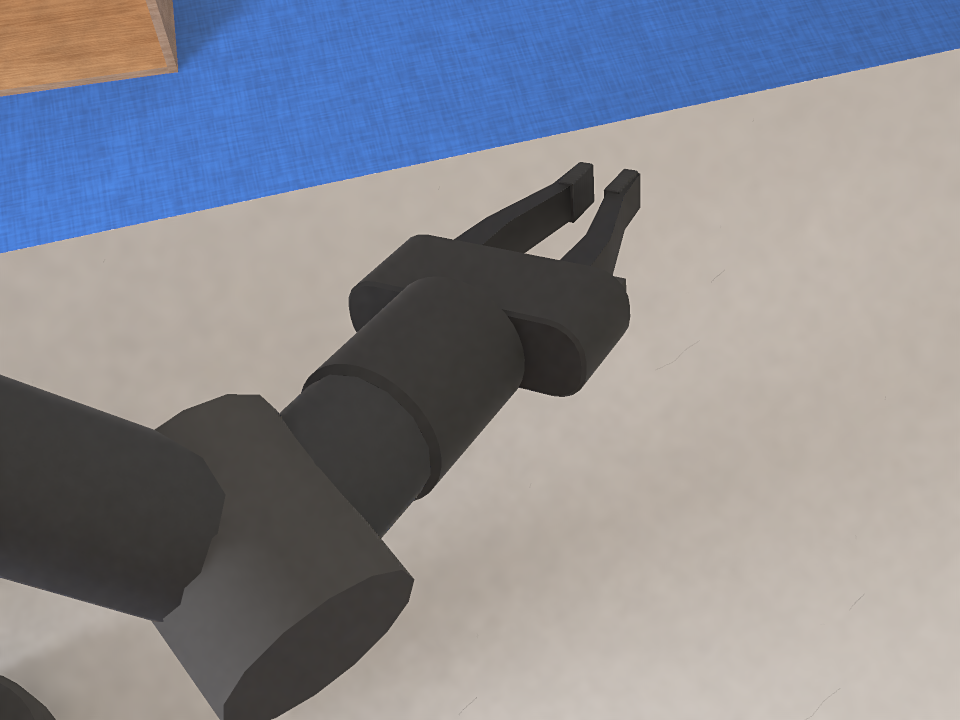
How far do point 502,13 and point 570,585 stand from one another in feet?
4.889

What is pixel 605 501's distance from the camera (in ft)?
2.329

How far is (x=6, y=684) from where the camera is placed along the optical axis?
0.628 metres

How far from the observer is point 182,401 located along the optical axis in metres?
0.743

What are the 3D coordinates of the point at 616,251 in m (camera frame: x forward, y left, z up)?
(0.584, -0.064, 0.051)

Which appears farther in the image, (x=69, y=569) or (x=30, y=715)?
(x=30, y=715)

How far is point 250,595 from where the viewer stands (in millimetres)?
375

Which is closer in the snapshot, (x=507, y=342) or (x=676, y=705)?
(x=507, y=342)

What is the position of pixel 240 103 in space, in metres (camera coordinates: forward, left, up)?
(1.924, 0.368, 0.395)

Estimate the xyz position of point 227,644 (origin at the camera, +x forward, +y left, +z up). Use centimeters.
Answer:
(37.5, 7.6, -8.5)

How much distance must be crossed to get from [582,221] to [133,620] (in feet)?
1.199

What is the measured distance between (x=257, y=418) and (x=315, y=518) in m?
0.044

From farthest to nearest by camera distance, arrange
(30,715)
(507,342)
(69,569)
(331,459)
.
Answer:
(30,715)
(507,342)
(331,459)
(69,569)

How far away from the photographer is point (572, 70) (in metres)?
1.952

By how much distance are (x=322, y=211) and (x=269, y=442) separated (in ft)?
1.381

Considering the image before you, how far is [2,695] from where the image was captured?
624 mm

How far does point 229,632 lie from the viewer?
37.5cm

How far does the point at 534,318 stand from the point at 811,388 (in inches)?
12.02

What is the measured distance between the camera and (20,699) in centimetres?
62.3

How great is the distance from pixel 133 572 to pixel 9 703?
0.298 m

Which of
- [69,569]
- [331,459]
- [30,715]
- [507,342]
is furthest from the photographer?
[30,715]

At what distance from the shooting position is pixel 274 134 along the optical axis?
1894 mm
